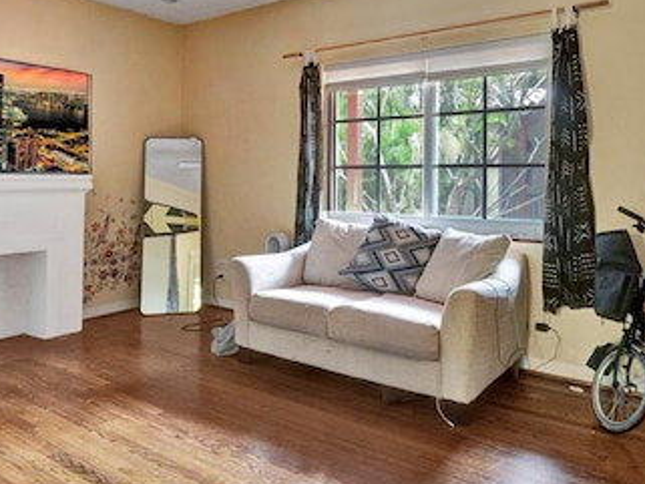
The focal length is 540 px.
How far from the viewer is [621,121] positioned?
2768 mm

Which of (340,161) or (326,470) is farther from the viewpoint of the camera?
(340,161)

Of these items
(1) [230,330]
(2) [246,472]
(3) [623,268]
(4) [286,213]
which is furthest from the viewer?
(4) [286,213]

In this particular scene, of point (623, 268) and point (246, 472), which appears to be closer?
point (246, 472)

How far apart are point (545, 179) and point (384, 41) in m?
1.46

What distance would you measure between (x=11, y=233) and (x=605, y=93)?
3843mm

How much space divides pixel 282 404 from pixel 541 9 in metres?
2.64

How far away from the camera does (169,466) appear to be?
2.29 metres

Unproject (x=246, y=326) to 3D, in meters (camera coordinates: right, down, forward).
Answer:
(-0.45, 0.48, 3.35)

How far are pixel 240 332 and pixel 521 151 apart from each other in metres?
2.04

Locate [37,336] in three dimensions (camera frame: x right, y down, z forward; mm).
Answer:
(-2002, 634, 4044)

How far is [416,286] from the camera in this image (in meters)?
3.15

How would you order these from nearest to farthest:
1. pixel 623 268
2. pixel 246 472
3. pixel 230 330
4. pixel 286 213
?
pixel 246 472, pixel 623 268, pixel 230 330, pixel 286 213

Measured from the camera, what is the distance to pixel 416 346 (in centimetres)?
260

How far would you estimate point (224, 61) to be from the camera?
4.62 m

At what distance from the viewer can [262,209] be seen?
14.7 ft

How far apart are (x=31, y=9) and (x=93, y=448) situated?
3212mm

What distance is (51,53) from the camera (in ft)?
13.3

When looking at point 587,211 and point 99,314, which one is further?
point 99,314

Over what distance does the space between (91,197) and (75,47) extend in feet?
3.94

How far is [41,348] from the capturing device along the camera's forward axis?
3.81 meters

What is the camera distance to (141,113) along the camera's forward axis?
4.69m

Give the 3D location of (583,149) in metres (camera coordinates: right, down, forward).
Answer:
(1.46, -0.52, 2.87)
